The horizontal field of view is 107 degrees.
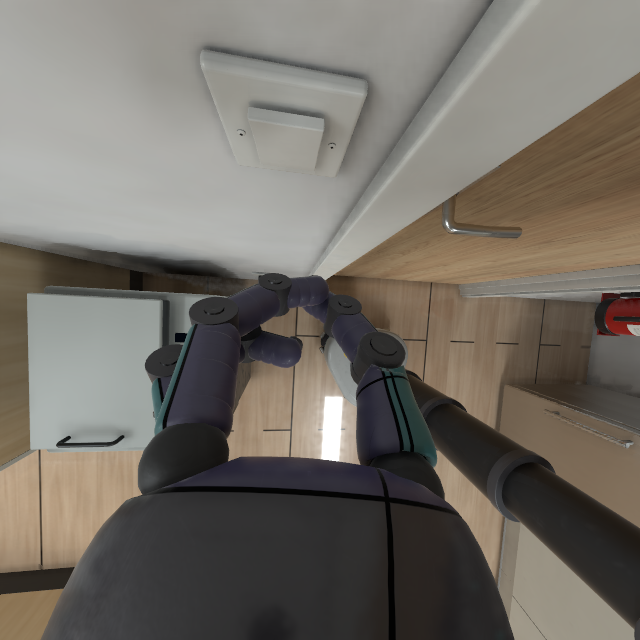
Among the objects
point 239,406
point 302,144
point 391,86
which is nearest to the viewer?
point 391,86

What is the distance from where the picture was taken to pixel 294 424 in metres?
1.372

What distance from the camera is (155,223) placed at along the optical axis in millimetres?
396

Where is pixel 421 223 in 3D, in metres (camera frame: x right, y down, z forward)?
(0.205, -0.195, 0.475)

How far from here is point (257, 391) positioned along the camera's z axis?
133.1cm

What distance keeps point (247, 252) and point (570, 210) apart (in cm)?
62.4

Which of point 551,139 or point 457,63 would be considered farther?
point 551,139

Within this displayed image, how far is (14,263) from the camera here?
649 mm

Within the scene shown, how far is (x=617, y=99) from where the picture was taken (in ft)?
0.614

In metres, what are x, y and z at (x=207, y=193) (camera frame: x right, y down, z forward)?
(-0.131, -0.147, 0.273)

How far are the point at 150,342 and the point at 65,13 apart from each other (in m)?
0.605

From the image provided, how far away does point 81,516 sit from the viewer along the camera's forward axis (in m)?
1.256

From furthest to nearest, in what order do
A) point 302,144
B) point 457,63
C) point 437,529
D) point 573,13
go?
point 302,144 → point 457,63 → point 573,13 → point 437,529

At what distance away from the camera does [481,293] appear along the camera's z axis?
4.219 feet

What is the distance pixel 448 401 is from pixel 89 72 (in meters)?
0.714

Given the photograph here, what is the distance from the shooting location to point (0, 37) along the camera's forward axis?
0.115 metres

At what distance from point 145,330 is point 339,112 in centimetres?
64.6

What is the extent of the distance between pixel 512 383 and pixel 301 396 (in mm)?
1380

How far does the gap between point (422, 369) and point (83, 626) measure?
5.241ft

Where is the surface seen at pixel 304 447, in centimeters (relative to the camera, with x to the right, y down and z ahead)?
(-9.2, 75.3, 138.9)

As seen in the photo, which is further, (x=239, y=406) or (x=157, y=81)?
(x=239, y=406)

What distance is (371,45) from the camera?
0.110 meters

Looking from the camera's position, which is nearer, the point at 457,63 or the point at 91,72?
the point at 457,63
